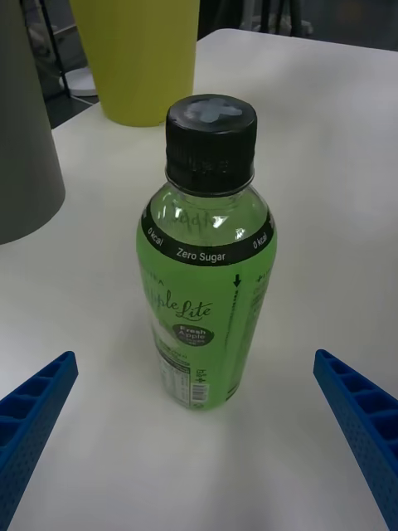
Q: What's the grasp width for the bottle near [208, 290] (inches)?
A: roughly 2.3 in
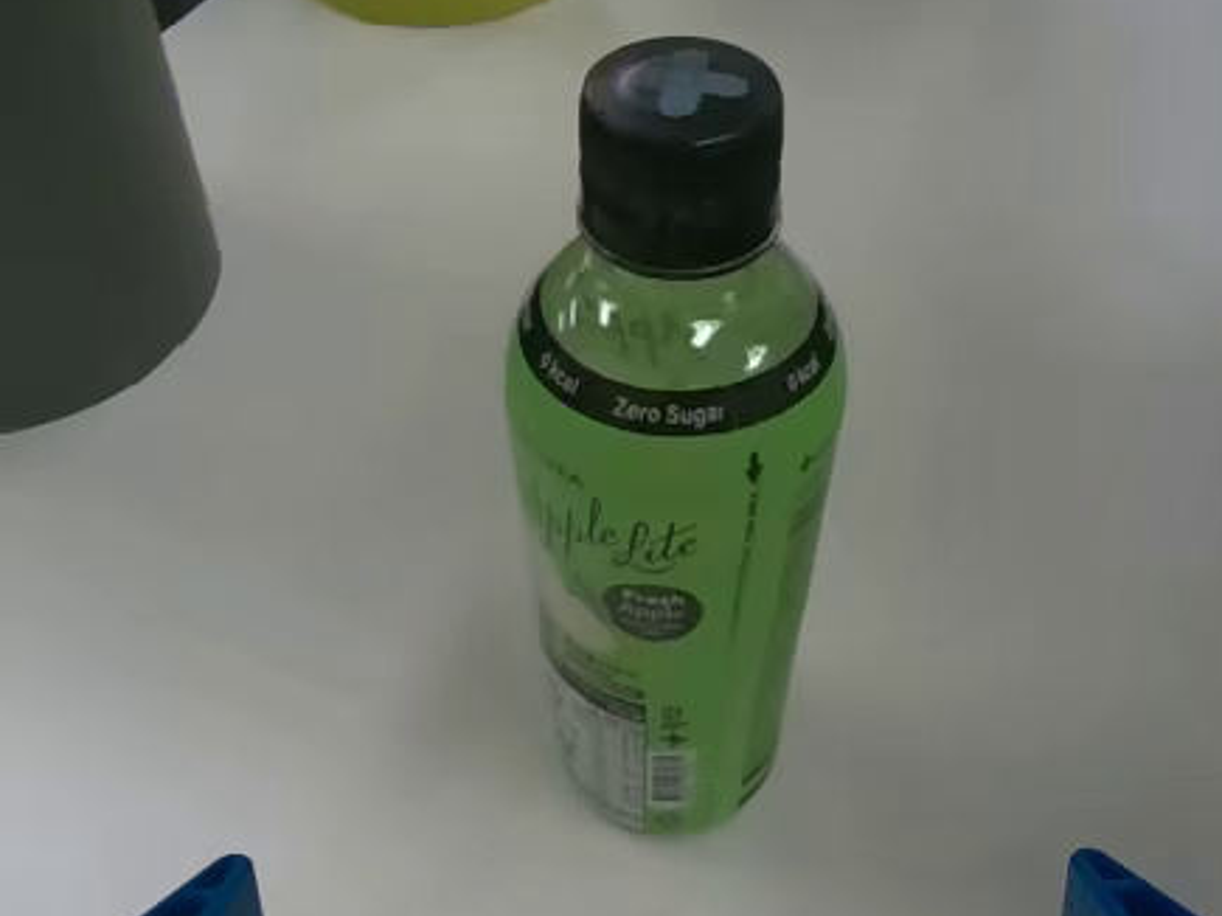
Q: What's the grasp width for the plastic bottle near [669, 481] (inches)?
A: roughly 2.3 in
